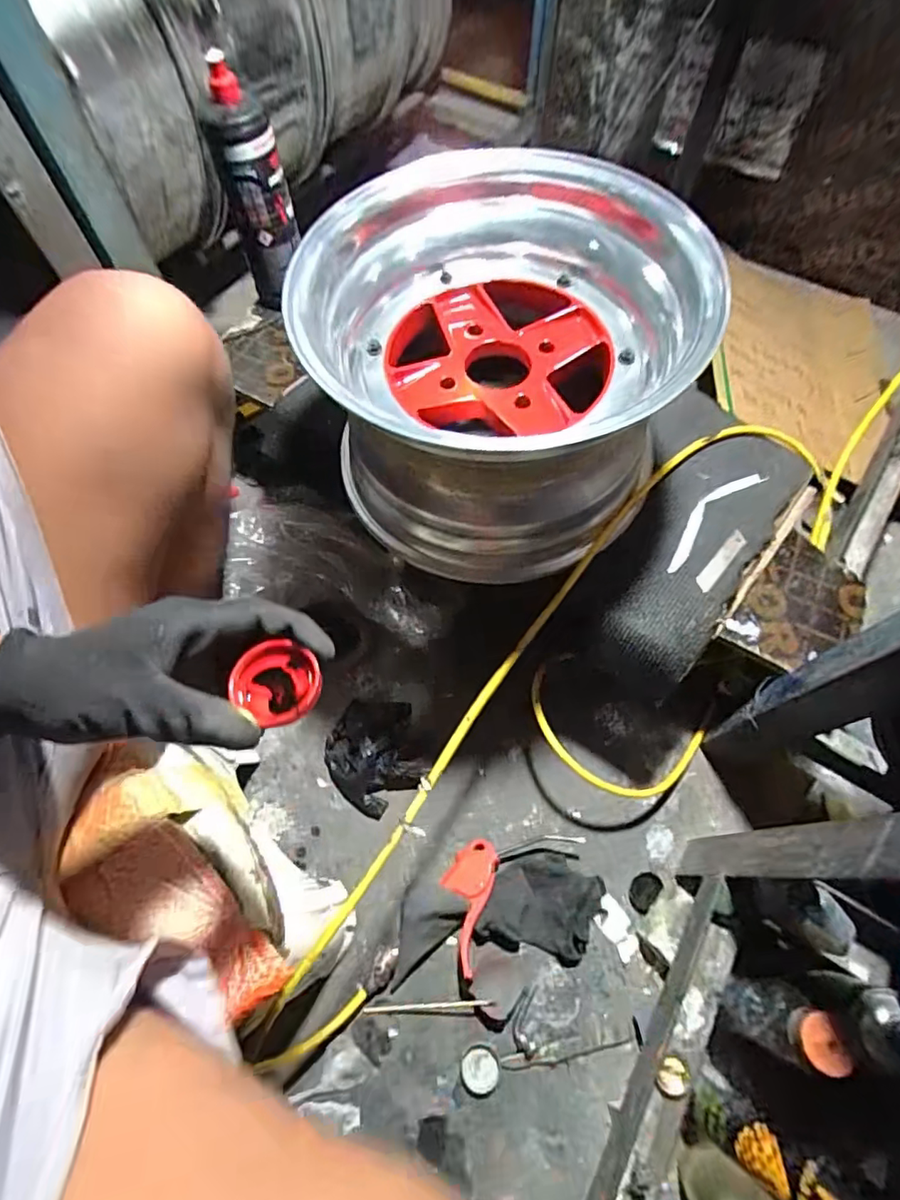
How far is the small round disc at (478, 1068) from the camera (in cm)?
56.6
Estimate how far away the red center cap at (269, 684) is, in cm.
29.2
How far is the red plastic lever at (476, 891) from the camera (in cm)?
62.5
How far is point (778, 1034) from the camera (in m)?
0.439
